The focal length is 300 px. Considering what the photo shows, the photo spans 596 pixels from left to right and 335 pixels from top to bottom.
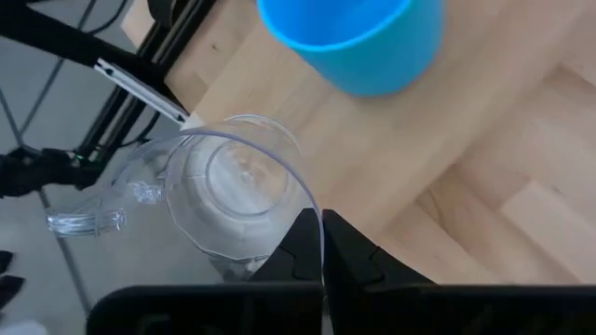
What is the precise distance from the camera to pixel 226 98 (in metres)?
0.27

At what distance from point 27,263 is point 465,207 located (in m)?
3.02

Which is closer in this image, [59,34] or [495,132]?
[495,132]

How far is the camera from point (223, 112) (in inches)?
10.72

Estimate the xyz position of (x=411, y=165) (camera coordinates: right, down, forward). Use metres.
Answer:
(0.076, -0.003, 0.198)

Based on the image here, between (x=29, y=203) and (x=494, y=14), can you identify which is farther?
(x=29, y=203)

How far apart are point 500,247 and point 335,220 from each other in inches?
11.11

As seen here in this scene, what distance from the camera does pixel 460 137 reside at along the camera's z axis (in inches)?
7.32

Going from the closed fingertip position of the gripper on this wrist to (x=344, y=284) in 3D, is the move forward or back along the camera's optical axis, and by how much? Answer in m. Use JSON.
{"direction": "back", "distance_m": 0.034}

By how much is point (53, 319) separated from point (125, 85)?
7.977ft

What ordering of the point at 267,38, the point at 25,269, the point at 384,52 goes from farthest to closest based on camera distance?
the point at 25,269 → the point at 267,38 → the point at 384,52

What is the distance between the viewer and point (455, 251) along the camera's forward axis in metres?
0.31

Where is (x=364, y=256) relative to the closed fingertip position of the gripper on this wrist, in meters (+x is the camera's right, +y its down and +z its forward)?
(0.006, 0.002, -0.039)

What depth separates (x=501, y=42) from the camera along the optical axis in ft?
0.59

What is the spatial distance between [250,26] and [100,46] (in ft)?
0.71

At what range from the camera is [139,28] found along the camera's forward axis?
54.8cm

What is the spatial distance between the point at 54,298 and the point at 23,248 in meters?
0.57

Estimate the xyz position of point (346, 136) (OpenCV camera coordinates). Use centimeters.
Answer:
(3.8, -2.4, 22.0)

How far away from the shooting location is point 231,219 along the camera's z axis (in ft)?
0.49

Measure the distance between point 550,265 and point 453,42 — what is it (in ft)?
0.77

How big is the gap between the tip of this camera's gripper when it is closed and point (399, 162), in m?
0.11

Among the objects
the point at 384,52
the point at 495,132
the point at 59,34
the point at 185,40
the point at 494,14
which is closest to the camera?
the point at 384,52

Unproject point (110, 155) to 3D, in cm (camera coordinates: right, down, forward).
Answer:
(-35.5, -2.6, 57.5)

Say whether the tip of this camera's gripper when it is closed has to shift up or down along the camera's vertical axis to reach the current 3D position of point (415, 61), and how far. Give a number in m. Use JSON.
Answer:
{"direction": "up", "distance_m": 0.081}

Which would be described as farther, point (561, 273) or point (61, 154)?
point (61, 154)

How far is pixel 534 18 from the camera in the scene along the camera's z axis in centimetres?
17.4

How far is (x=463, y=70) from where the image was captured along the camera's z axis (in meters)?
0.19
